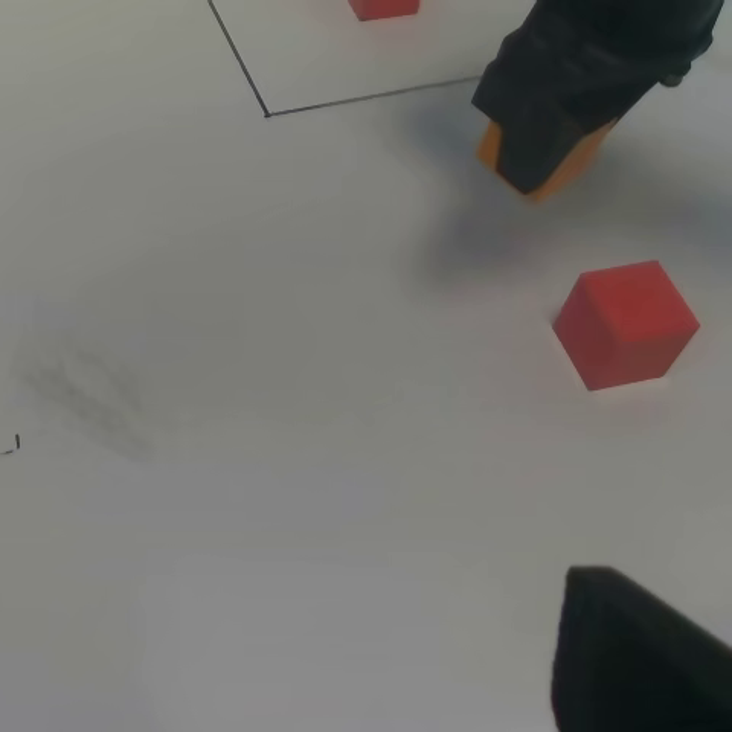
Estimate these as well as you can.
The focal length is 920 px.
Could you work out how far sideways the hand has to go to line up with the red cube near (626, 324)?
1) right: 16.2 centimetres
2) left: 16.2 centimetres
1)
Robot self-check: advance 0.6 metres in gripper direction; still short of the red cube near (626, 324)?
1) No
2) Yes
1)
